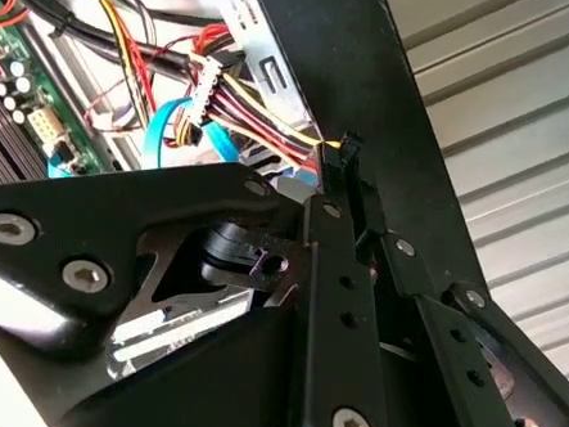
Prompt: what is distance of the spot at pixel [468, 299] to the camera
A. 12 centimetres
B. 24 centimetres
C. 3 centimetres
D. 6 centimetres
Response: A

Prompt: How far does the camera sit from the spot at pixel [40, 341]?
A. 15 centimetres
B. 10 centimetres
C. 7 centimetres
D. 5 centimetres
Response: C

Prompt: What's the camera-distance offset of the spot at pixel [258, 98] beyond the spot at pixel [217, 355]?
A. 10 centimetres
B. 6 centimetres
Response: A

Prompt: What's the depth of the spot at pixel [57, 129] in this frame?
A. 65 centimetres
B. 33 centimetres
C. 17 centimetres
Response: B

